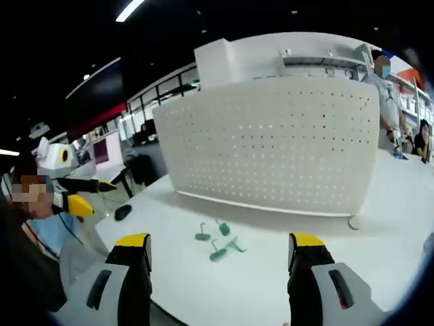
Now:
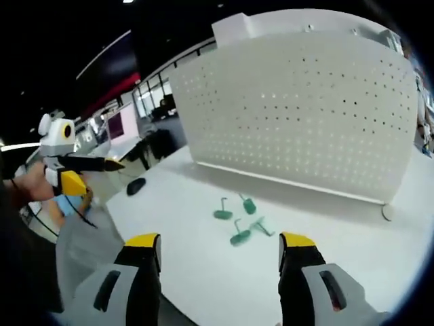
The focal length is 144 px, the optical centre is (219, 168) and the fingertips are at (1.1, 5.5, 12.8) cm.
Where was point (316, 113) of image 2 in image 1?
[288, 140]
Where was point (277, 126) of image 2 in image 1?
[253, 154]
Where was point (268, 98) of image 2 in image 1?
[245, 129]
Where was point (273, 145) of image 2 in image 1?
[250, 170]
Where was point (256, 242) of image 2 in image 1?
[232, 258]
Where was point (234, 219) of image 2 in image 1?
[211, 239]
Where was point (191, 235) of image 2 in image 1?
[176, 255]
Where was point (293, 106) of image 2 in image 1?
[267, 136]
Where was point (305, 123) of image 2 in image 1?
[278, 150]
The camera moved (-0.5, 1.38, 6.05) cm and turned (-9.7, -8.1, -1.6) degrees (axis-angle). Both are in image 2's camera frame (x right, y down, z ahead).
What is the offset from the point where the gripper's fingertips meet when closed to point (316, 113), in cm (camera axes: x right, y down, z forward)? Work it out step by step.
In image 1: (288, 140)
Lens distortion: too large to triangulate
Depth ≈ 22.6 cm
Right of the camera ≈ 19.4 cm
Down from the camera ≈ -10.9 cm
Offset = (right, down, depth) − fingertips = (19.4, -10.9, 22.6) − (1.1, 5.5, 12.8) = (18.3, -16.4, 9.8) cm
Is that point where the fingertips would close? no
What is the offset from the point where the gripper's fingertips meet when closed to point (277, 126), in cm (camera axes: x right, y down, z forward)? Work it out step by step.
In image 1: (253, 154)
Lens distortion: small
Corrected for the turn = (253, 154) rotated by (9.7, 8.1, 1.6) degrees = (278, 129)
Parallax in y = 129 − 126 = 3 px, too small to triangulate
Depth ≈ 29.9 cm
Right of the camera ≈ 13.0 cm
Down from the camera ≈ -9.4 cm
Offset = (right, down, depth) − fingertips = (13.0, -9.4, 29.9) − (1.1, 5.5, 12.8) = (11.9, -14.9, 17.1) cm
Is that point where the fingertips would close? no
